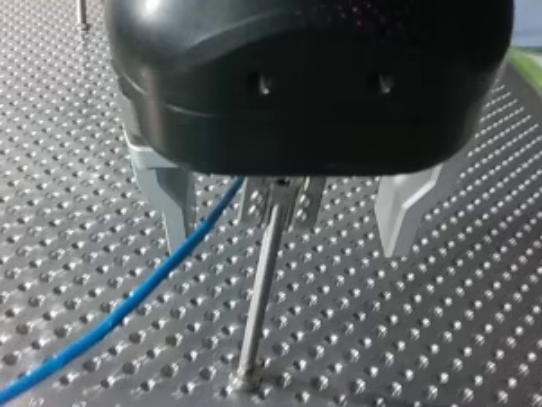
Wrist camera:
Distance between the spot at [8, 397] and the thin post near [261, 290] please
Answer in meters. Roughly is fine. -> 0.13 m
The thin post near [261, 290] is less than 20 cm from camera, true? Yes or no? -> no
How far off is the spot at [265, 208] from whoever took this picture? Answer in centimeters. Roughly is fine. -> 22 cm
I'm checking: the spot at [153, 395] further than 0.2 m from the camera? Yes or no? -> yes
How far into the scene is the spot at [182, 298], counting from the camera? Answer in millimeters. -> 324 mm
